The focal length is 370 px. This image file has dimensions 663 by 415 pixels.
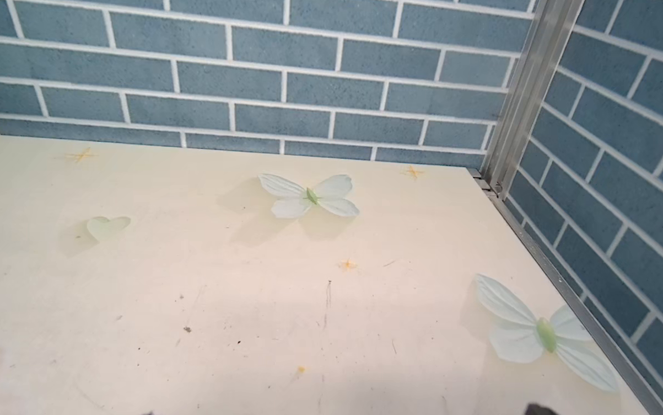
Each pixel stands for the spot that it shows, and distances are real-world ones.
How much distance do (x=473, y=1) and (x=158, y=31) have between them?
34.2 centimetres

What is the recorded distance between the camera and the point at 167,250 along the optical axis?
0.307 meters

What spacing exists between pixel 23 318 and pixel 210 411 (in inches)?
5.64

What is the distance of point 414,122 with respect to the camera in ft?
1.550

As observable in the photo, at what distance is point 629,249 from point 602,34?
196mm

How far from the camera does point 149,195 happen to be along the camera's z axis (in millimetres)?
370

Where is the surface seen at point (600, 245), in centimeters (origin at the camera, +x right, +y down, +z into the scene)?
(25.8, 3.4, 35.3)

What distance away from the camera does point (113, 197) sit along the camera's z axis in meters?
0.359

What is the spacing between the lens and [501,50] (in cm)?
43.4

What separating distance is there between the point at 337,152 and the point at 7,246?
1.115ft

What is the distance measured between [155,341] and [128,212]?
0.494 ft

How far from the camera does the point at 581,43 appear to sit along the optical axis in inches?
15.34

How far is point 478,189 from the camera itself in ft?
1.522

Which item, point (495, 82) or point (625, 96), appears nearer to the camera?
point (625, 96)

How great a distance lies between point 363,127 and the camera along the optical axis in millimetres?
471

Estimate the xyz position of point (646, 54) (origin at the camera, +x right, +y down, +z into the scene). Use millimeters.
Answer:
(272, -123, 321)

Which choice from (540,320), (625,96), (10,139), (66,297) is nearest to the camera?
(66,297)

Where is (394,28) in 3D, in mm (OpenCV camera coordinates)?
(70, -184, 413)

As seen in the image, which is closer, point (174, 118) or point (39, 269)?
point (39, 269)

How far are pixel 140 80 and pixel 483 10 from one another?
393 millimetres

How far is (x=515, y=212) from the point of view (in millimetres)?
479

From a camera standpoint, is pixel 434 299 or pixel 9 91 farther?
pixel 9 91

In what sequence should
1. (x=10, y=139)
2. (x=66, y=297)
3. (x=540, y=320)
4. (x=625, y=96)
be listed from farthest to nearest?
(x=10, y=139), (x=625, y=96), (x=540, y=320), (x=66, y=297)
